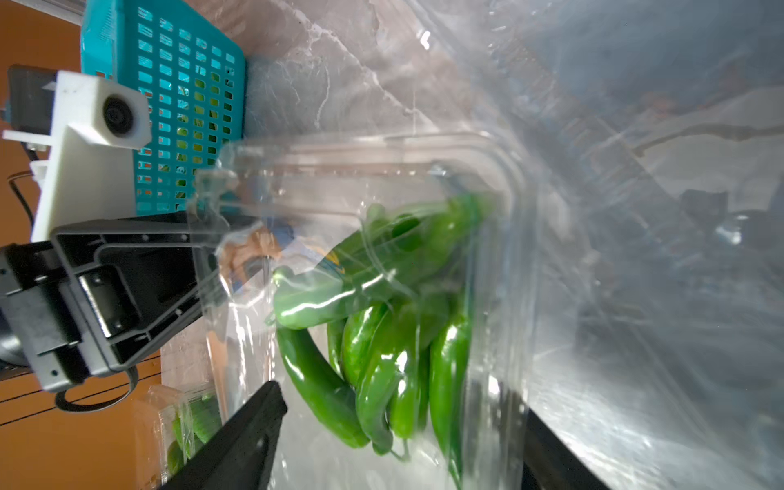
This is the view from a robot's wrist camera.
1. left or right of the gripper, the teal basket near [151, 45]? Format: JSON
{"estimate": "left"}
